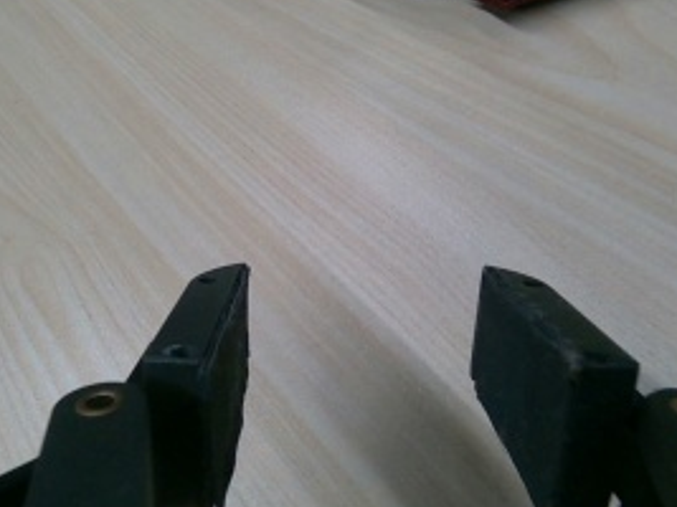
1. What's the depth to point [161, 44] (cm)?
Depth: 21.2 cm.
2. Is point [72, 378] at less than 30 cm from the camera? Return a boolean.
true
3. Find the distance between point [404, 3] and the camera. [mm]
196 mm or so.
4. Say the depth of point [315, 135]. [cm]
Roughly 17.7 cm.
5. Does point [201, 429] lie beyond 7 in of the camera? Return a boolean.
false
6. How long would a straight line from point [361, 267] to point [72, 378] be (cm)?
Best guess: 8.9 cm.
